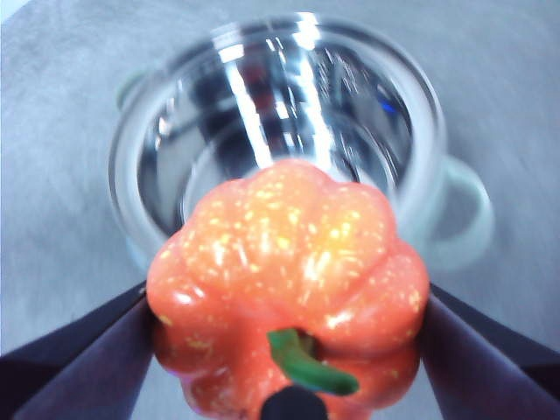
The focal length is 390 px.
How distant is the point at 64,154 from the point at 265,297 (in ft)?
1.63

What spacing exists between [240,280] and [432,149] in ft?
0.68

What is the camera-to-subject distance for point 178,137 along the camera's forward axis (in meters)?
0.35

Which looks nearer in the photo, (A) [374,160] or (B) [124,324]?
(B) [124,324]

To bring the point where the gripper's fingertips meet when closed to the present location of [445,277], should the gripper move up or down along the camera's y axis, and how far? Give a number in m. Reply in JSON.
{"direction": "down", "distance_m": 0.036}

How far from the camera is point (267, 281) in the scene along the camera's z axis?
87mm

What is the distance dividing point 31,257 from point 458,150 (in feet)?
1.54

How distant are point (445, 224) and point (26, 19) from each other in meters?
0.74

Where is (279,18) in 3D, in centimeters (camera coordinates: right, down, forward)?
(-0.6, -16.0, 33.4)

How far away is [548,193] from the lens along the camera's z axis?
377mm

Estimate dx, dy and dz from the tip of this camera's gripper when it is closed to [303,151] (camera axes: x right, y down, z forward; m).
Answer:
(0.017, -0.087, 0.288)

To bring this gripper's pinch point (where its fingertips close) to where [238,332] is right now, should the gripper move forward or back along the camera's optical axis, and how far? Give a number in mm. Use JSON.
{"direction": "back", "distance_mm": 42}

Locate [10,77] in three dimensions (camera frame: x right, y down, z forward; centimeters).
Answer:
(-41.4, -19.7, 59.1)

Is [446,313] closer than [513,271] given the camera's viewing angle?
Yes

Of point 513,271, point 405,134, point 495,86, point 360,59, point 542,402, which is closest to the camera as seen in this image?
point 542,402

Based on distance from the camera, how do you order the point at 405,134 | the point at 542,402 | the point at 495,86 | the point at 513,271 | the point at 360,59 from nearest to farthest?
the point at 542,402, the point at 405,134, the point at 360,59, the point at 513,271, the point at 495,86

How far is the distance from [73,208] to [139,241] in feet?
0.79

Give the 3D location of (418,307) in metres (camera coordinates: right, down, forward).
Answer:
(0.031, 0.023, 0.093)

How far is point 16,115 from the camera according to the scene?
54.4 cm

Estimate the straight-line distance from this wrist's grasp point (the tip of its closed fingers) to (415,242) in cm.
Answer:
13.7

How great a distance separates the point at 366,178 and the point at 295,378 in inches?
12.12

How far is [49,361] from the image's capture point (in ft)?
0.21

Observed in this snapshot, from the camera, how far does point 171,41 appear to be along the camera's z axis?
58.0cm

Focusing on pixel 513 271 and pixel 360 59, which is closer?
pixel 360 59

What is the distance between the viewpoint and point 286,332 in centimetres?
8.7

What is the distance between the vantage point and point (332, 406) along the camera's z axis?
3.24 inches

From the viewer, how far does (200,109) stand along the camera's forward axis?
36.3 centimetres
